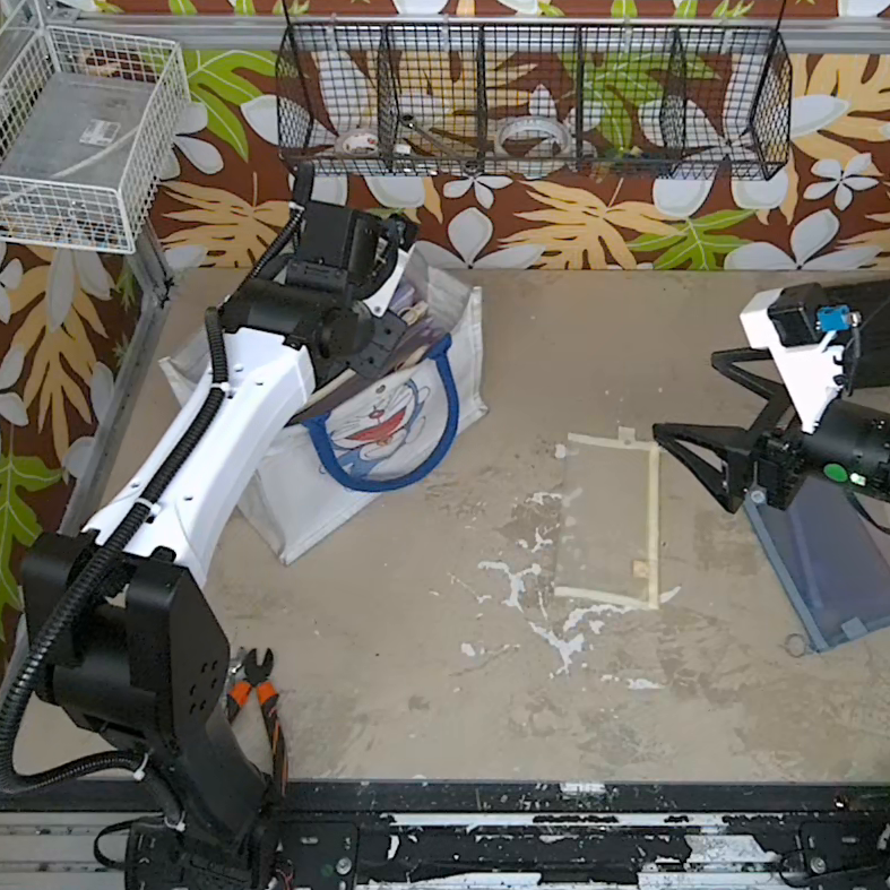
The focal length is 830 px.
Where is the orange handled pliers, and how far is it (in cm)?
(256, 667), 87.2 cm
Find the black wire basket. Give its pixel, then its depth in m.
(389, 83), 0.986 m
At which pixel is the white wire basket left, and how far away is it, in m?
(70, 127), 0.881 m
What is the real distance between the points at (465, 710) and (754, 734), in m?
0.295
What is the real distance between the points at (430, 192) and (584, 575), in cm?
55.8
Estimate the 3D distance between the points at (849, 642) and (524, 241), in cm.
68.9
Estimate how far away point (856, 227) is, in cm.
121.3
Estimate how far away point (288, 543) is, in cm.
94.9
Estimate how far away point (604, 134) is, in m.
1.130
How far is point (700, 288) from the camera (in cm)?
123.1
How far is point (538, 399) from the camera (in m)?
1.090
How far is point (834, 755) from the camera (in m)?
0.825
